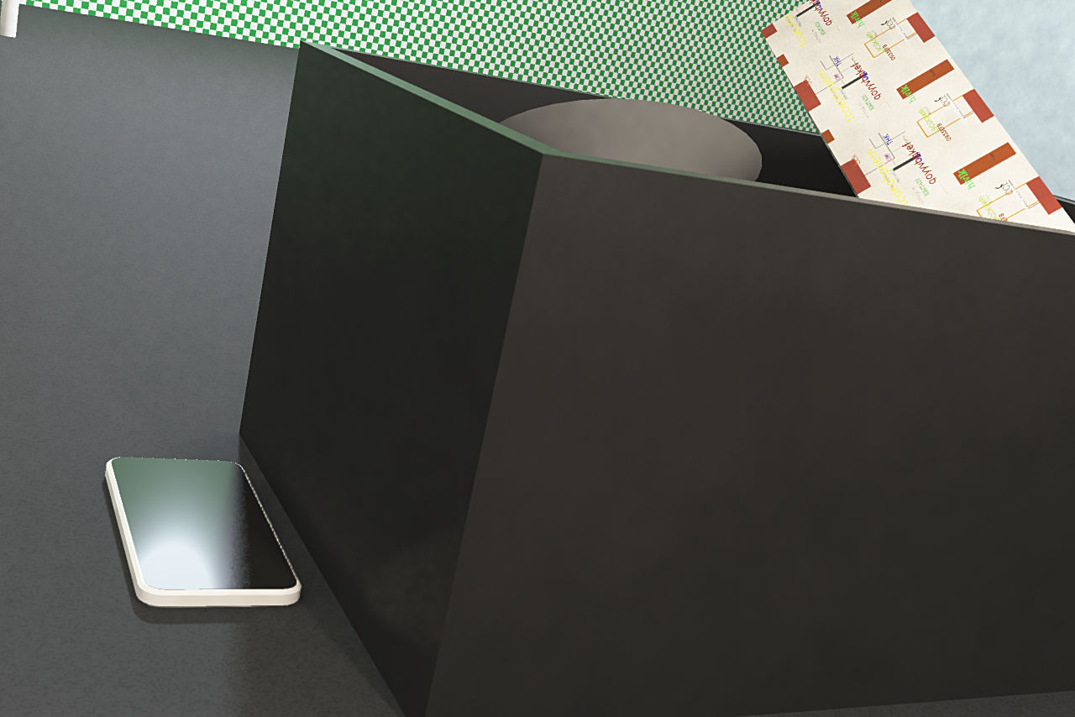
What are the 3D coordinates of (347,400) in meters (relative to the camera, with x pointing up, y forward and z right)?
(-0.018, 0.575, -0.084)

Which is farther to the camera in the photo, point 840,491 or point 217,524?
point 217,524

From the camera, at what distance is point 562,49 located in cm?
390.6

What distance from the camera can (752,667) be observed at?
0.540m

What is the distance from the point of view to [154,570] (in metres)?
0.545

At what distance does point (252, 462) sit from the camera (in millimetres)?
698

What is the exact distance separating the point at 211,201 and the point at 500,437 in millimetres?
951

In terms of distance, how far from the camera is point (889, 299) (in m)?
0.505

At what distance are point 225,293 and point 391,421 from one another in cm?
52.0

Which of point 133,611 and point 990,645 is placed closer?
point 133,611

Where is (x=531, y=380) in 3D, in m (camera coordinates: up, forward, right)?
(-0.008, 0.448, -0.002)

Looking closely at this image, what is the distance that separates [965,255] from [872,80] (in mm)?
165

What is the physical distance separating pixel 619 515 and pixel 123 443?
1.051 ft

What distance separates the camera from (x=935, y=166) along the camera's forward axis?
601mm

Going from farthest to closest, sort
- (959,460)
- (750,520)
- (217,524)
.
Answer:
(217,524)
(959,460)
(750,520)

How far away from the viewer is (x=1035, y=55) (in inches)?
164.09

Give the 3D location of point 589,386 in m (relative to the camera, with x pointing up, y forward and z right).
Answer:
(-0.010, 0.459, 0.019)

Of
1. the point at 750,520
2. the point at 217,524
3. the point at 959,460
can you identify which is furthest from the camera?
the point at 217,524

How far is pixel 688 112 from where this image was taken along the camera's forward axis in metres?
0.604

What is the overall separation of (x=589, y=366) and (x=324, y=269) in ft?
0.668

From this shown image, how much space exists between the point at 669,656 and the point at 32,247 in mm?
701

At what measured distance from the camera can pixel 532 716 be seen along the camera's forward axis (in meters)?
0.499

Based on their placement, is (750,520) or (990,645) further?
(990,645)
